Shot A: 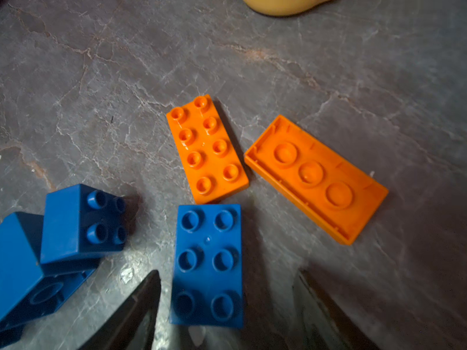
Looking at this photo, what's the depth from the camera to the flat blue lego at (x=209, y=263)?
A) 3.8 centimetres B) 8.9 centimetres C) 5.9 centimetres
B
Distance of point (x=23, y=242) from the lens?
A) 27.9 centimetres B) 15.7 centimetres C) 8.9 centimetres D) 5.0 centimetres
C
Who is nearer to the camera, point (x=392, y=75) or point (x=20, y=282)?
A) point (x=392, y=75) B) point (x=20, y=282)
B
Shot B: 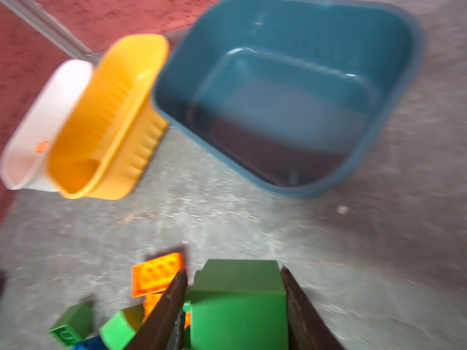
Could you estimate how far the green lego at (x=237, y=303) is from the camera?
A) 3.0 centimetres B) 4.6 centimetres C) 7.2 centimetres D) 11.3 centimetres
C
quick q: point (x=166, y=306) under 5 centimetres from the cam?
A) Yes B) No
B
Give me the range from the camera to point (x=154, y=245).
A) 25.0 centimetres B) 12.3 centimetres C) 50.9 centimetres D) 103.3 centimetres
A
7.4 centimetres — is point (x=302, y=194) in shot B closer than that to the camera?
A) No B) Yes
A
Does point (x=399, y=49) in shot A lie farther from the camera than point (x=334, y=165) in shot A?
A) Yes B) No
A
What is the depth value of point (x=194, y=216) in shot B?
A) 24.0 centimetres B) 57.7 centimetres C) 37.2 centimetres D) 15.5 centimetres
A
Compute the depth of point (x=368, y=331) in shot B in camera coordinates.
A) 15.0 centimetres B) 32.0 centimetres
A
